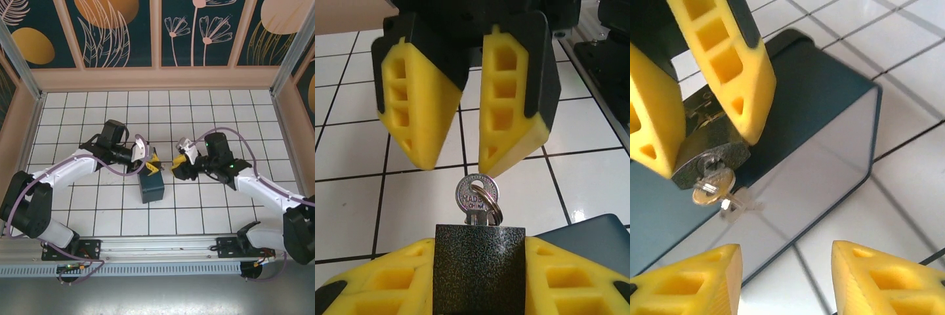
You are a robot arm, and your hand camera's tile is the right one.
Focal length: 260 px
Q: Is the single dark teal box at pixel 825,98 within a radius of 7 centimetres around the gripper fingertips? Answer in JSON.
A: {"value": false}
